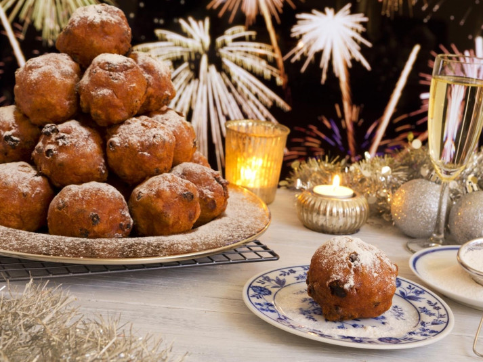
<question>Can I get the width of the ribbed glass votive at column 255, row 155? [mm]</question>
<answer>Roughly 67mm.</answer>
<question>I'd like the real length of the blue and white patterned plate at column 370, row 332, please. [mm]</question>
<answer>I'd put the blue and white patterned plate at column 370, row 332 at 169mm.</answer>
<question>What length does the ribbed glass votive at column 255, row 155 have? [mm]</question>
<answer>I'd guess 96mm.</answer>
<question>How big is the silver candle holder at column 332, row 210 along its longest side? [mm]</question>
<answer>Best guess, 76mm.</answer>
